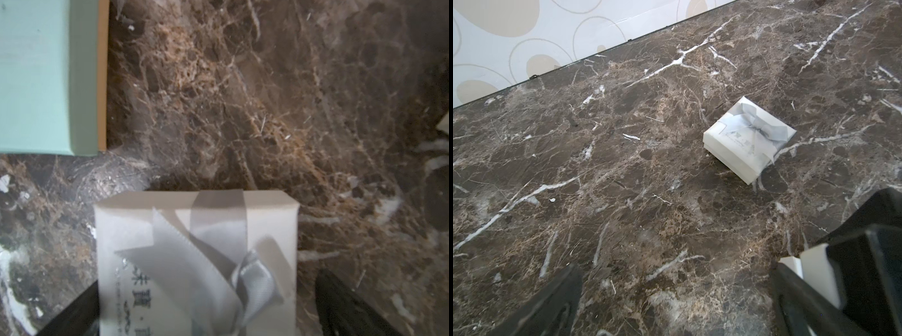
How far is the mint box @ x=17, y=63 from the end of the gripper fingers? (in centimeters) Just the number.
11.9
